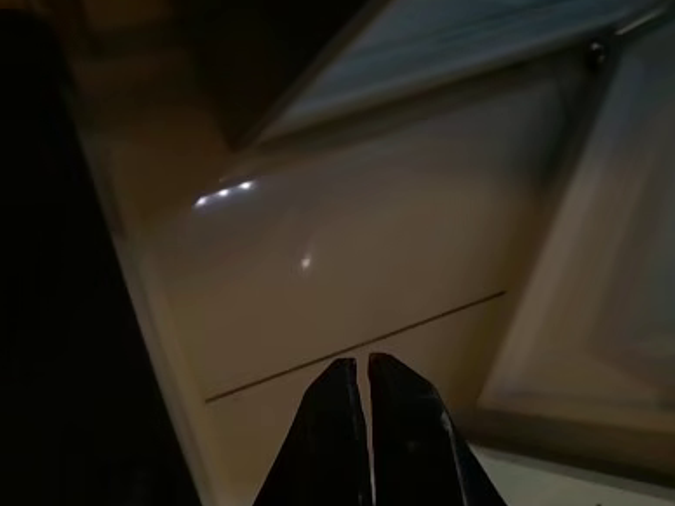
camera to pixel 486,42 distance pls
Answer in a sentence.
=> The z-distance from the camera to pixel 486,42 is 72.1 cm.
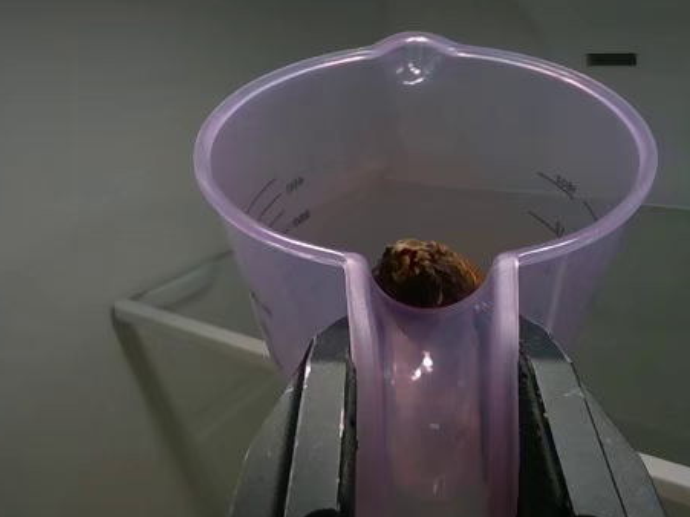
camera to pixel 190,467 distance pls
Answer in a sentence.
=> The z-distance from the camera to pixel 190,467 is 38.5 cm.
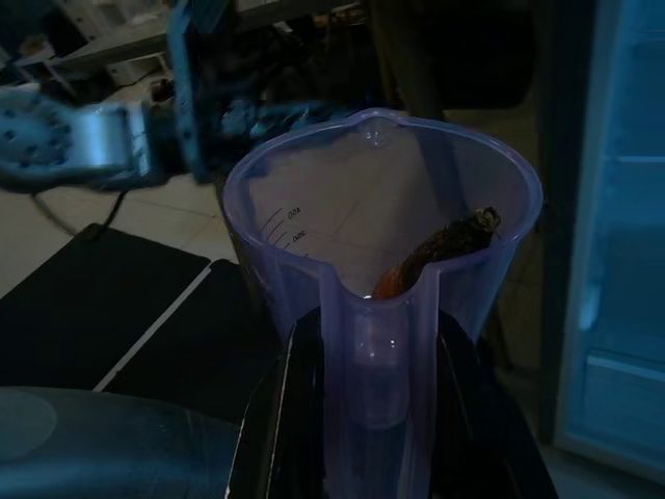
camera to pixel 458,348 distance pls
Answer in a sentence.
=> The z-distance from the camera to pixel 458,348 is 7.7 cm.
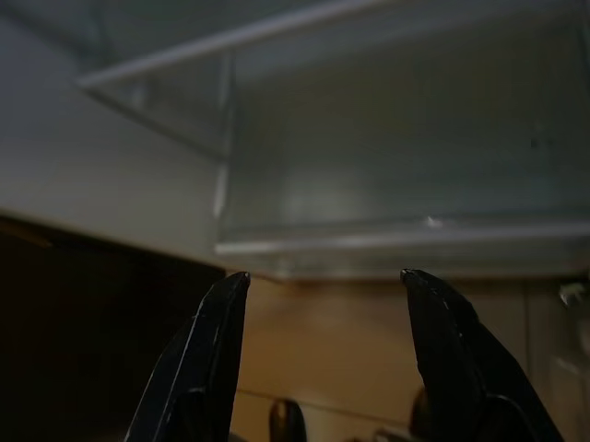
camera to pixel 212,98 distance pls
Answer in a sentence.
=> The z-distance from the camera to pixel 212,98 is 52.5 cm.
